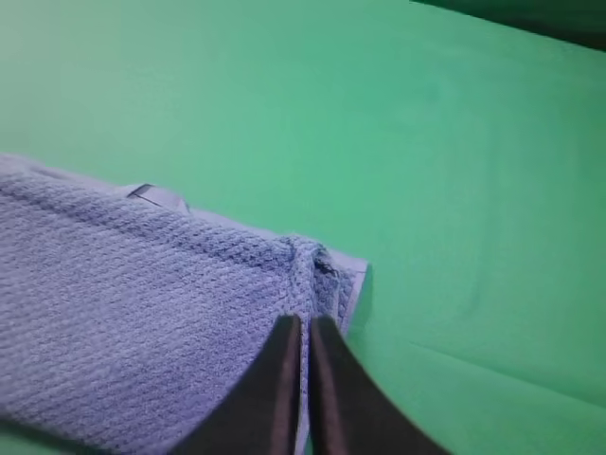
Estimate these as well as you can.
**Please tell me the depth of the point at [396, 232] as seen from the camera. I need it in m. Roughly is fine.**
0.42 metres.

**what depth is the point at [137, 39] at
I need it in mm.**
500 millimetres.

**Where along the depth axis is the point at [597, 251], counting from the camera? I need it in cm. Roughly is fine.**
42 centimetres.

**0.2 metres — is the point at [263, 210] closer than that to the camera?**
No.

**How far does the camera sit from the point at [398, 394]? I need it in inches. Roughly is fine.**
15 inches.

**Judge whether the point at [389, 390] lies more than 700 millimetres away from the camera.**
No.

